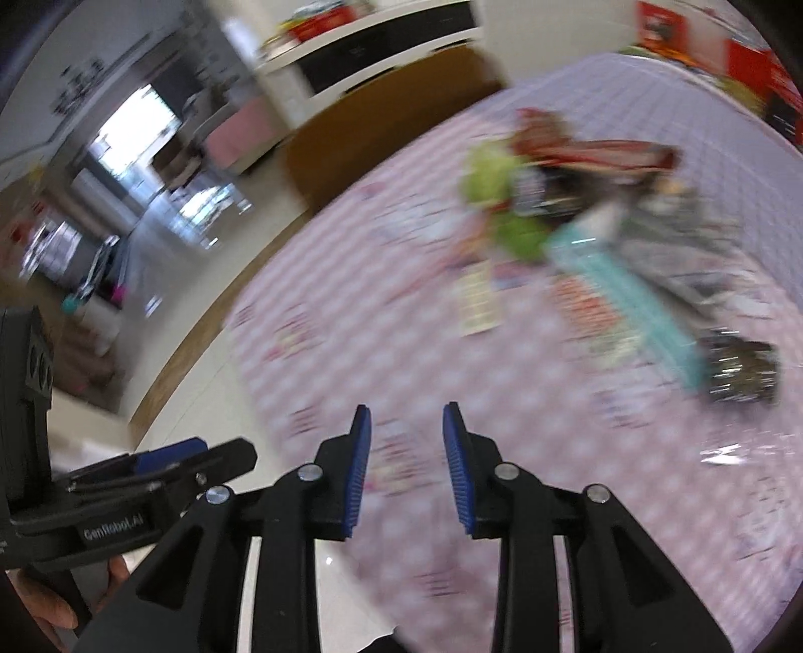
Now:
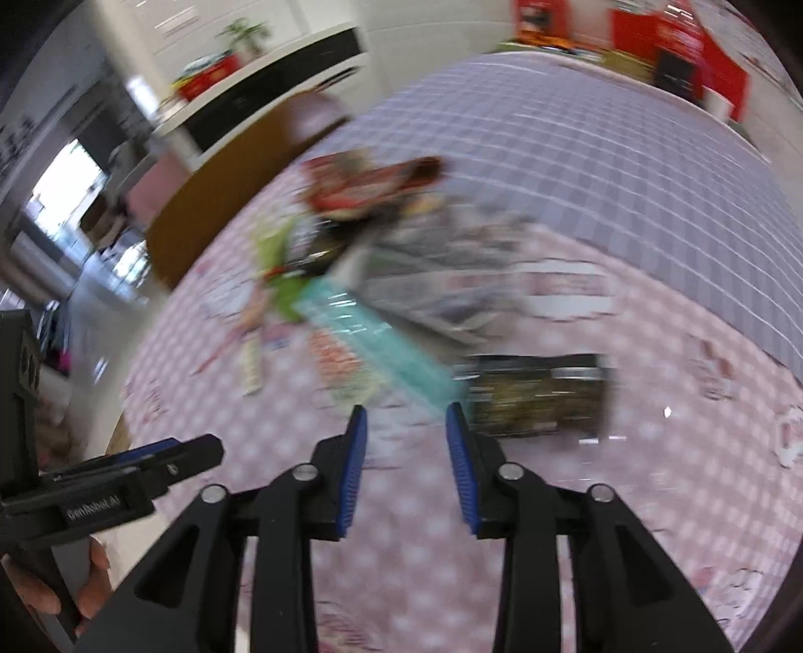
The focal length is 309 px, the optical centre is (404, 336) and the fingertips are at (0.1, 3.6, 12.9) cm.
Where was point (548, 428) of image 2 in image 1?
[751, 398]
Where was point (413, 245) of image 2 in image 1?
[669, 219]
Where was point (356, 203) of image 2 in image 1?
[607, 163]
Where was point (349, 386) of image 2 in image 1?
[609, 338]
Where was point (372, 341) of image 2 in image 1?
[632, 298]
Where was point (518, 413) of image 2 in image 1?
[740, 381]
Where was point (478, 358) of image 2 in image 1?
[714, 331]
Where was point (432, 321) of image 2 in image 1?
[686, 291]
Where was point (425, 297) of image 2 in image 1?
[680, 268]
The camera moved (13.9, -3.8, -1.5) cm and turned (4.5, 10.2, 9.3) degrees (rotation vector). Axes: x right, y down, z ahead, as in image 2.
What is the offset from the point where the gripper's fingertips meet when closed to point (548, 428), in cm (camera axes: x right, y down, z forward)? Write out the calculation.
In image 1: (751, 398)
Lens distortion: too large to triangulate
Depth by eye ~ 15.5 cm
Right of the camera ~ 8.1 cm
Down from the camera ~ 5.2 cm
Offset = (right, down, depth) - fingertips = (8.1, 5.2, 15.5) - (0.1, 3.6, 12.9) = (8.0, 1.6, 2.6) cm
Between the fingers? no
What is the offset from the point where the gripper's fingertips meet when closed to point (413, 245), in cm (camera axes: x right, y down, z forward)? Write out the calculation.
In image 1: (669, 219)
Lens distortion: too large to triangulate
Depth by eye ~ 19.9 cm
Right of the camera ~ 0.6 cm
Down from the camera ~ -6.1 cm
Offset = (right, down, depth) - fingertips = (0.6, -6.1, 19.9) - (0.1, 3.6, 12.9) = (0.5, -9.7, 7.0) cm
Between the fingers? no
